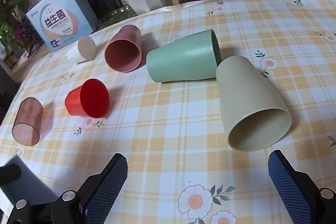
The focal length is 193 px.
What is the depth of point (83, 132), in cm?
29.4
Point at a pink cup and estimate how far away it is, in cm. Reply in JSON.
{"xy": [124, 49], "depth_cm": 37.4}
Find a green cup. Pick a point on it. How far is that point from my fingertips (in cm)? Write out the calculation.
Where the fingertips would meet: pixel (197, 158), depth: about 12.9 cm
Green cup: pixel (183, 57), depth: about 26.2 cm
Ahead = object depth - fingertip depth = 26.2 - 12.9 = 13.3 cm
Right of the fingertips: about -1.8 cm
Down from the fingertips: about -10.4 cm
Straight-line distance = sqrt(ahead^2 + right^2 + down^2) = sqrt(13.3^2 + (-1.8)^2 + (-10.4)^2) = 17.0 cm
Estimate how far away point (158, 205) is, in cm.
20.0
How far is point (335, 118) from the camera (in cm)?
21.1
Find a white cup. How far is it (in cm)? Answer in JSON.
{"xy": [83, 49], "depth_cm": 41.0}
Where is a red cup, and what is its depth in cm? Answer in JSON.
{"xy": [88, 98], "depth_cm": 28.3}
